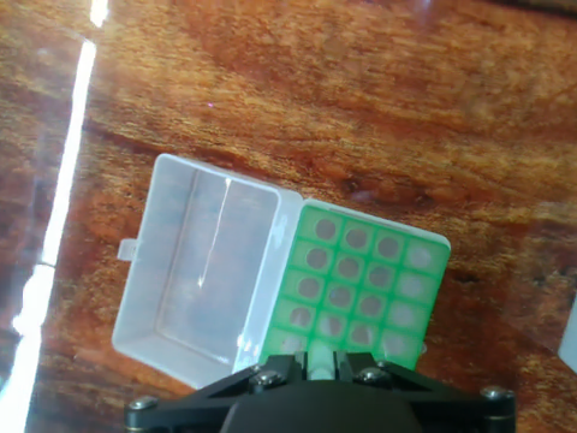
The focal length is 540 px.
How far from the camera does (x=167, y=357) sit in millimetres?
356

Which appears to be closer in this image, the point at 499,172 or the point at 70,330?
the point at 499,172

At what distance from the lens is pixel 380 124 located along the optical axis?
16.25 inches

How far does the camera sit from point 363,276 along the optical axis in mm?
288

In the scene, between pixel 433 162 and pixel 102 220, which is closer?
pixel 433 162

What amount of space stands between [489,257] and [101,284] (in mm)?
305

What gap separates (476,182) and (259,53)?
7.64 inches

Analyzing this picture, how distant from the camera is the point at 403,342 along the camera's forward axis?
0.949 ft

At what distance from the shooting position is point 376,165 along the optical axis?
0.415 metres

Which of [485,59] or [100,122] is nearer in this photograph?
[485,59]

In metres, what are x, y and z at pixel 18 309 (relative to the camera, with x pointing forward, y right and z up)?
(0.449, -0.212, -0.073)

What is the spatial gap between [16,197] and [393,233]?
12.27 inches

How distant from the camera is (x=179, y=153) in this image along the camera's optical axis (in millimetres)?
429

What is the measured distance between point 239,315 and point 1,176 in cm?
21.9

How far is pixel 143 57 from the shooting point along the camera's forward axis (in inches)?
16.80

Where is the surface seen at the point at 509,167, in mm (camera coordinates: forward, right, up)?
(405, 169, 37)

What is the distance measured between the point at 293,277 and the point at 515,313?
0.215 meters

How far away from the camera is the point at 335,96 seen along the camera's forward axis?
0.415 m

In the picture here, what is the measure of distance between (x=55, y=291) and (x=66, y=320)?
0.96 inches

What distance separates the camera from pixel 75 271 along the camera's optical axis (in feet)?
1.453

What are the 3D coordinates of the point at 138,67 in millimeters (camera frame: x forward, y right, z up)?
(428, -114, 114)
